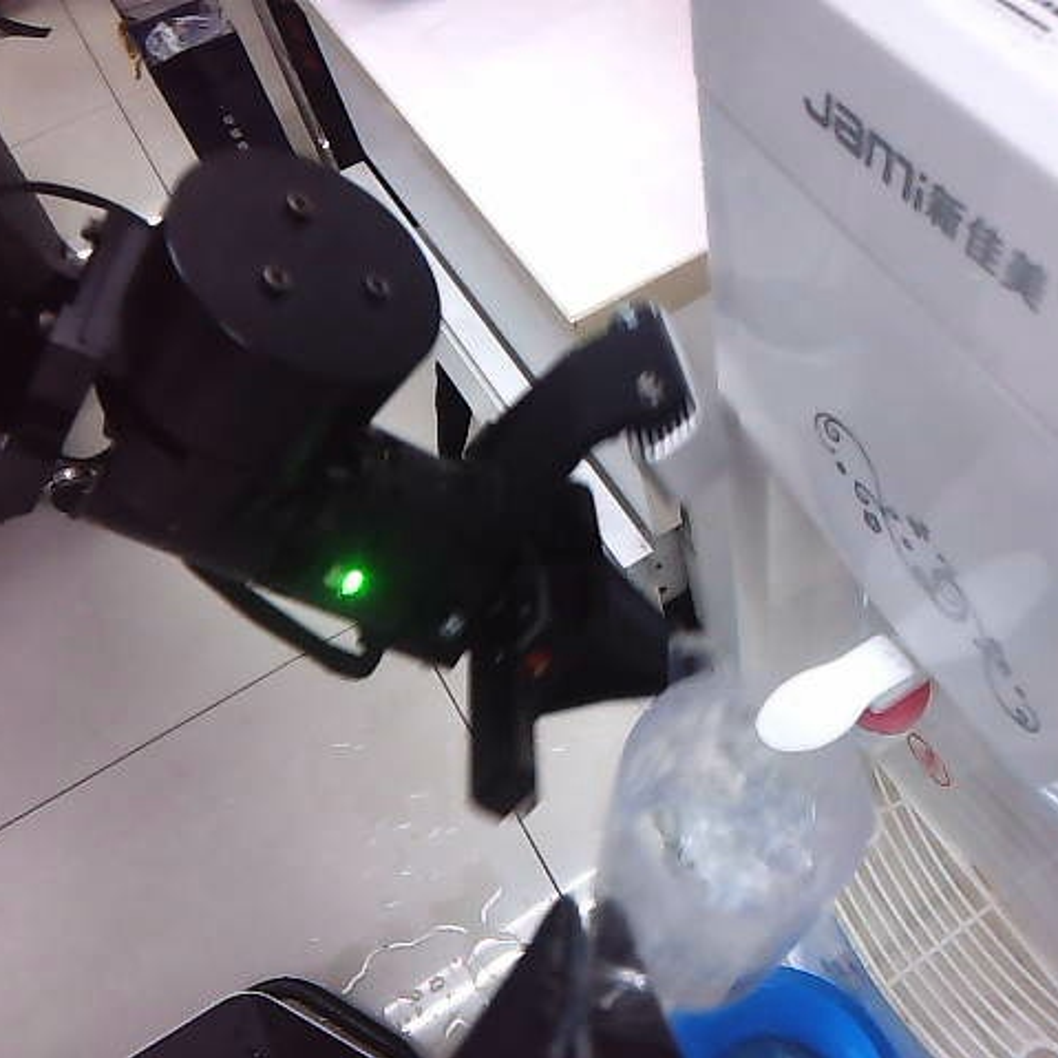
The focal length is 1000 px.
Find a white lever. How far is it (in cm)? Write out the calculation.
Location: (822, 701)
Edges: (816, 667), (852, 722)
Size in the image = √((852 − 816)² + (722 − 667)²) = 66 px
True size ≈ 1.7 cm
Distance from the camera = focal length × true size ÷ size in the image = 1000 × 1.7 ÷ 66 = 25.8 cm
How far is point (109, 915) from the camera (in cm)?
105.6
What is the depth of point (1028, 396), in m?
0.164
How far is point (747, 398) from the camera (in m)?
0.278
